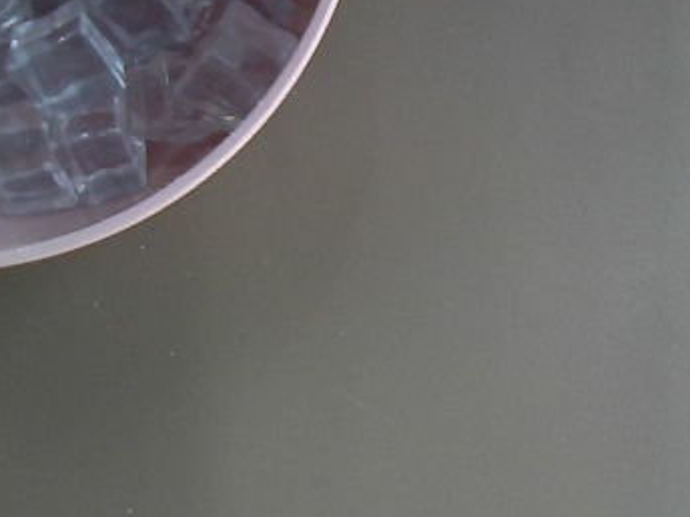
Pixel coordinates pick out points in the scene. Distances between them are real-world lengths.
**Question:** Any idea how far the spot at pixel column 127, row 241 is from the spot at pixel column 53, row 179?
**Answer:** ~0.051 m

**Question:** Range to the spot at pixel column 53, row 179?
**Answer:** ~0.267 m

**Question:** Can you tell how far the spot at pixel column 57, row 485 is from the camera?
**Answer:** ~0.315 m

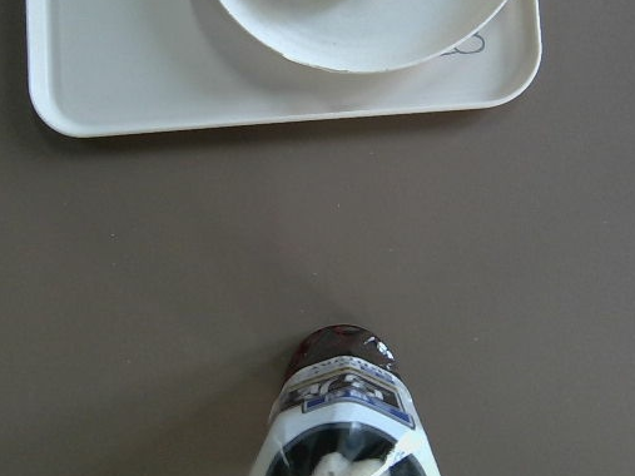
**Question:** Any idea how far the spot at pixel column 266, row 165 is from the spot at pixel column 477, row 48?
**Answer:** ~0.145 m

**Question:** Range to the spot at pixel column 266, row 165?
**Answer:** ~0.353 m

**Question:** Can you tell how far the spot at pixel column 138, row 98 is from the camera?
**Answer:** ~0.355 m

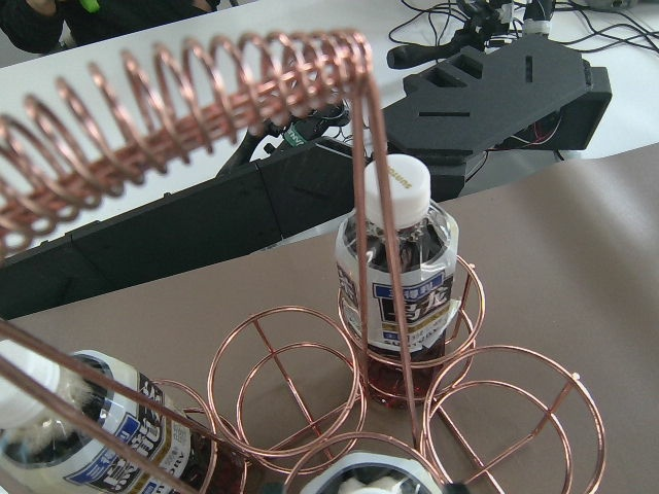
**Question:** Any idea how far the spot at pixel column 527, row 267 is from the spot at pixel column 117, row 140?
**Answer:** ~0.635 m

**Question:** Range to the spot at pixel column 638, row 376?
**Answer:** ~0.353 m

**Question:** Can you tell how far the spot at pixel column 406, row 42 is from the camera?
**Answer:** ~0.811 m

